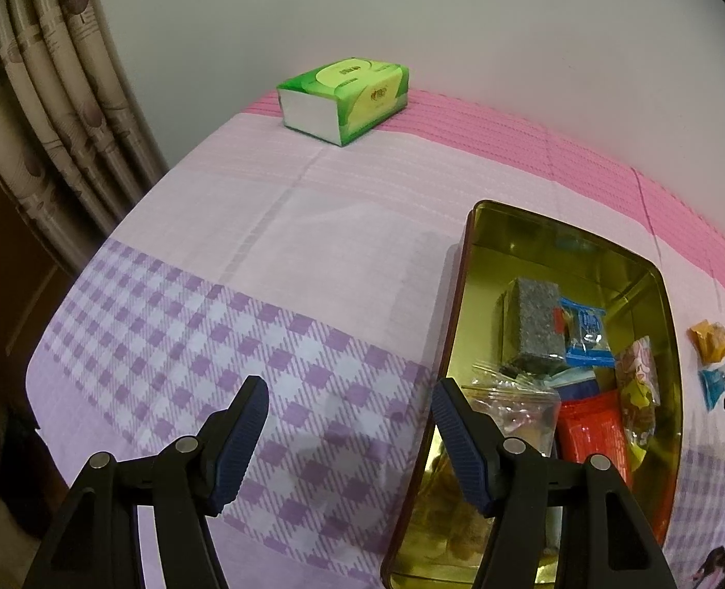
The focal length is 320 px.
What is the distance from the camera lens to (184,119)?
0.608 m

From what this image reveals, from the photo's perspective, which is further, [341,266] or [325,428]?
[341,266]

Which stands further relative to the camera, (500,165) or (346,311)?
(500,165)

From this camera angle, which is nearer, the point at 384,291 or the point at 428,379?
the point at 428,379

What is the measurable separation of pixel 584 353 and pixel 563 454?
0.071 meters

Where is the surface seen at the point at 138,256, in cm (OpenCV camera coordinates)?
(-20.6, -3.6, 23.9)

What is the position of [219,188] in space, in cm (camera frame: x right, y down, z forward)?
(-14.1, -10.6, 28.1)

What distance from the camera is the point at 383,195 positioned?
0.876ft

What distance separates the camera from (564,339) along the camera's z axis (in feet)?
0.552

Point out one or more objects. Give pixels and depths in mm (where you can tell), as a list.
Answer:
- curtain [38,119]
- green tissue pack [345,98]: 269 mm
- blue packet [714,385]
- orange packet [709,338]
- gold-lined brown tin [467,279]
- red packet [590,434]: 133 mm

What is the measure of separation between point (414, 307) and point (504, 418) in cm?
9.8

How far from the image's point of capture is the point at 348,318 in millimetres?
204

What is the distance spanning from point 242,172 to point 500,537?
1.114 ft

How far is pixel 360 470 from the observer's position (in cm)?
15.5

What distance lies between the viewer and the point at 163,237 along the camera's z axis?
0.250 metres

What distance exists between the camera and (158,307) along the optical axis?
0.211m

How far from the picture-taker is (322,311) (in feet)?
0.678

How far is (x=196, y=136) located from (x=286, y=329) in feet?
2.344
